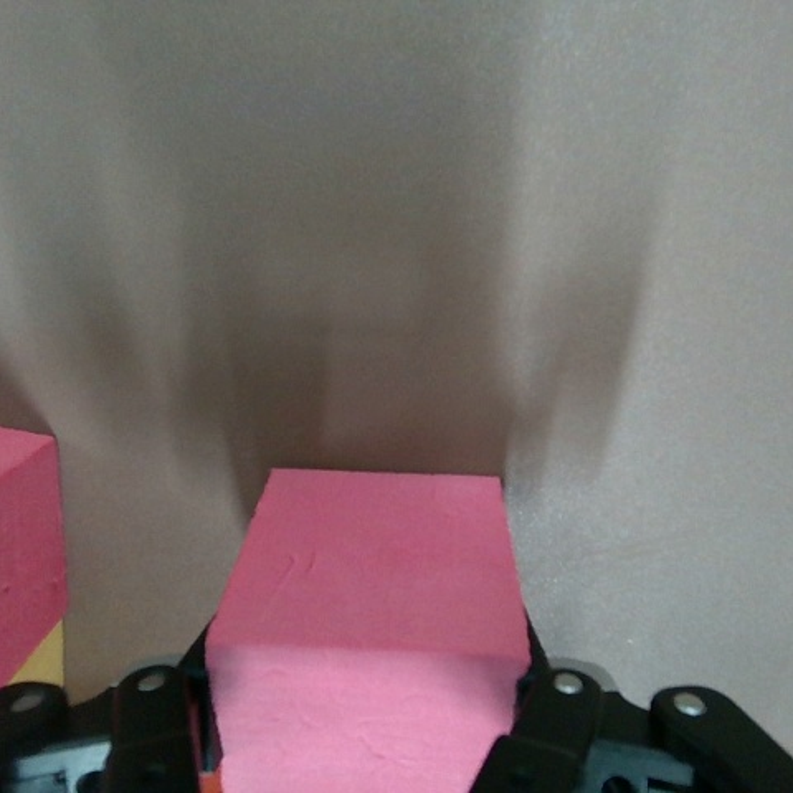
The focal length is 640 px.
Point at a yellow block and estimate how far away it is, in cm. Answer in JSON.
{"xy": [43, 668], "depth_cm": 18.5}
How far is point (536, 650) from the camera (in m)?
0.13
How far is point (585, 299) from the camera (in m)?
0.15
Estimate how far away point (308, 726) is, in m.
0.11
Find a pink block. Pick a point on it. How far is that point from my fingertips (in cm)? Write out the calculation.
Where the fingertips would meet: at (374, 645), depth ~ 16.4 cm
Pink block: at (367, 636), depth ~ 10.9 cm
Forward = object depth - fingertip depth = 10.9 - 16.4 = -5.5 cm
Right of the fingertips ~ 0.2 cm
Down from the fingertips ~ -2.3 cm
Distance = sqrt(forward**2 + right**2 + down**2) = sqrt((-5.5)**2 + 0.2**2 + (-2.3)**2) = 6.0 cm
